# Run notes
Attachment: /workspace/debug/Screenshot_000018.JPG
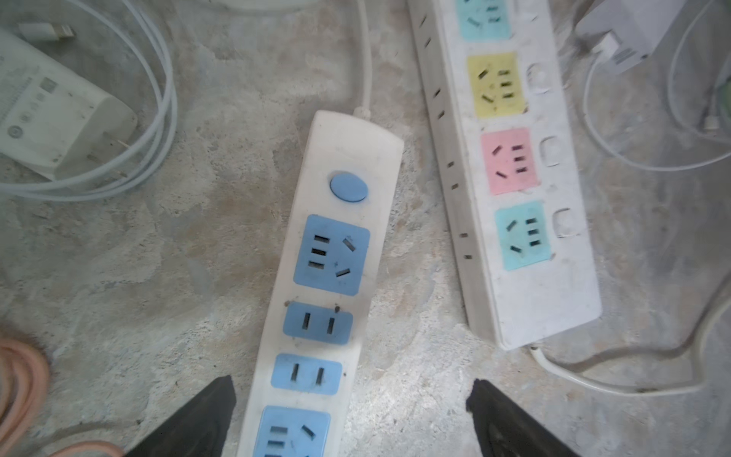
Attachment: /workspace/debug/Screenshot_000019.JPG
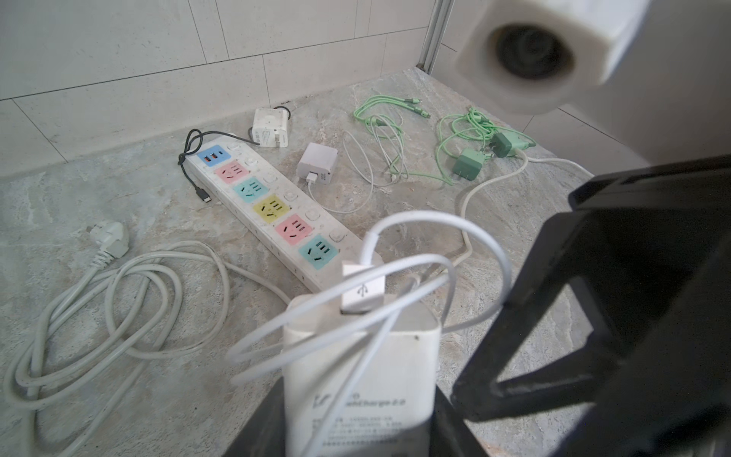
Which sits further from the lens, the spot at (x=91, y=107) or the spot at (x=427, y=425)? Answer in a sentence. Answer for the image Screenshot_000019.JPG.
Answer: When the spot at (x=427, y=425) and the spot at (x=91, y=107) are compared by camera distance, the farther is the spot at (x=91, y=107).
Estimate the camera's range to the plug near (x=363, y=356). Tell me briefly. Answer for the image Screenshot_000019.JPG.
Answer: The depth of the plug near (x=363, y=356) is 6.9 centimeters.
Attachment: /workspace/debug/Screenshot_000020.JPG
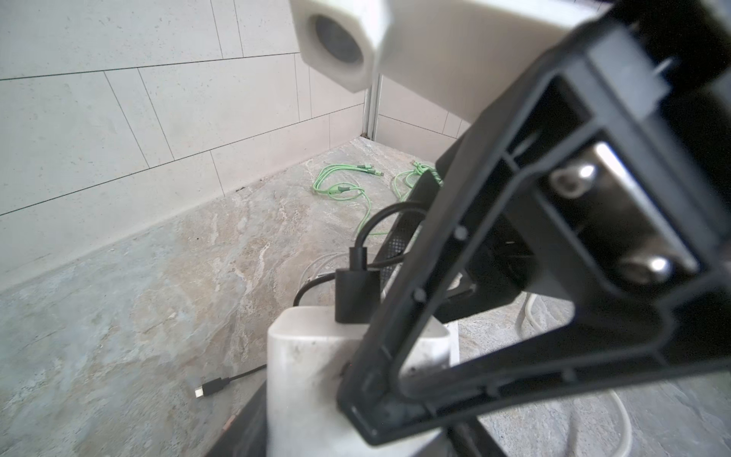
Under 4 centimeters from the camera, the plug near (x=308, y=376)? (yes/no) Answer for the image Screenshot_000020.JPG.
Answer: no
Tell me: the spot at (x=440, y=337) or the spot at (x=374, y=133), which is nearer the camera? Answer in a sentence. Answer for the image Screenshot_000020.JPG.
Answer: Comparing the spot at (x=440, y=337) with the spot at (x=374, y=133), the nearer to the camera is the spot at (x=440, y=337).
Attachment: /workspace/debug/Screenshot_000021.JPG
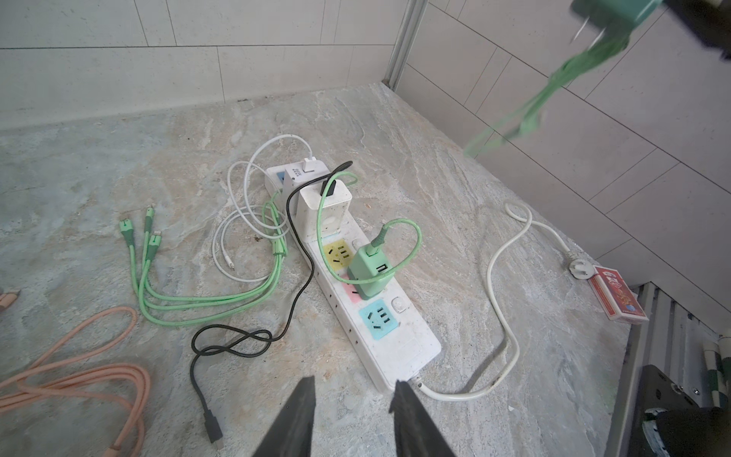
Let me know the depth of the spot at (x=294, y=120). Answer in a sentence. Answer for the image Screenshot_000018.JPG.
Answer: Looking through the camera, the spot at (x=294, y=120) is about 15.8 centimeters away.
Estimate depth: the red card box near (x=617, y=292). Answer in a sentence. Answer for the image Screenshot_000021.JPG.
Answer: Measured from the camera, the red card box near (x=617, y=292) is 43.0 centimeters away.
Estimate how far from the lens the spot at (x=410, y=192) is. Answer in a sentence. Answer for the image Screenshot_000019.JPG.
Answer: Judging by eye, the spot at (x=410, y=192) is 41.4 centimeters from the camera.
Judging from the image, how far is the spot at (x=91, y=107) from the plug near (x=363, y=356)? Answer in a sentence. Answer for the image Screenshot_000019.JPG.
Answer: The spot at (x=91, y=107) and the plug near (x=363, y=356) sit about 52.7 centimeters from each other.
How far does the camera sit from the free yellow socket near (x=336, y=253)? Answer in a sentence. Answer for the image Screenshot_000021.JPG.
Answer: The camera depth at the free yellow socket near (x=336, y=253) is 30.8 centimeters.
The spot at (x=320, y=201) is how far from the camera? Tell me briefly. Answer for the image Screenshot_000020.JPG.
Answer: The camera depth at the spot at (x=320, y=201) is 48.8 centimeters.
